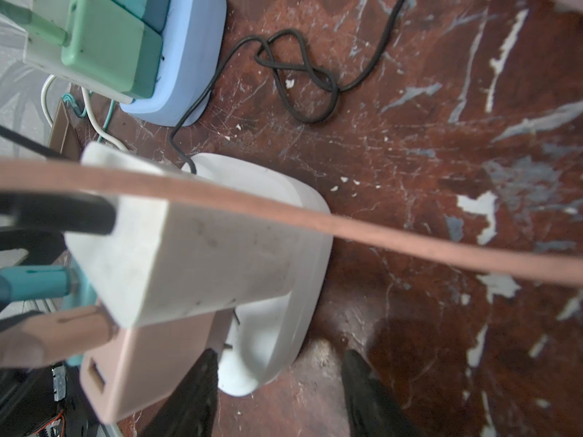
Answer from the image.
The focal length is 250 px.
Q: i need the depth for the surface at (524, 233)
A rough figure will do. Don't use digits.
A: Eight centimetres.
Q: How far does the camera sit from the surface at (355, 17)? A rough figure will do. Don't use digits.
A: Twelve centimetres.
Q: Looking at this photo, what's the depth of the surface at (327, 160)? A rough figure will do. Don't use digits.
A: Twelve centimetres.
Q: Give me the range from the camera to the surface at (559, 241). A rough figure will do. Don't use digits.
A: Eight centimetres.
